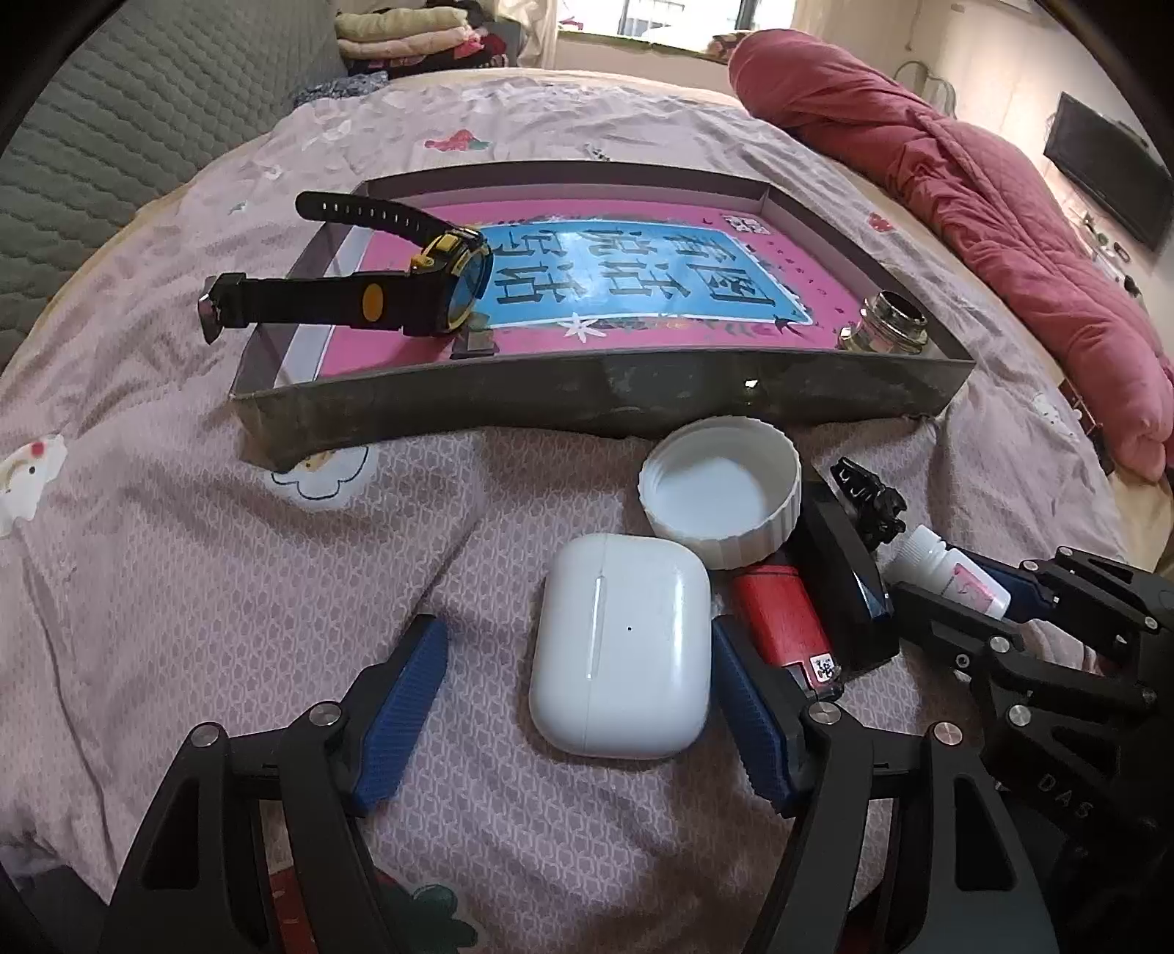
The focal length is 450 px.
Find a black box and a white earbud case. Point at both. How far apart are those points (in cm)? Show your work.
Black box: pixel (844, 580), depth ≈ 11.6 cm
White earbud case: pixel (623, 646), depth ≈ 10.1 cm
Offset across the image ≈ 6.9 cm
Depth offset = 11.6 - 10.1 = 1.5 cm
Straight-line distance = √(offset across the image² + depth offset²) = √(6.9² + 1.5²) = 7.1 cm
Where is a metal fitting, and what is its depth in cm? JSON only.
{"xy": [888, 323], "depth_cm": 15.7}
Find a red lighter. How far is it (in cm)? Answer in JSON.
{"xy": [786, 624], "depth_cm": 11.4}
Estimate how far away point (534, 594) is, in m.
0.121
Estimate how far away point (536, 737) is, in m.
0.101
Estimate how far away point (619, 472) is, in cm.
14.3
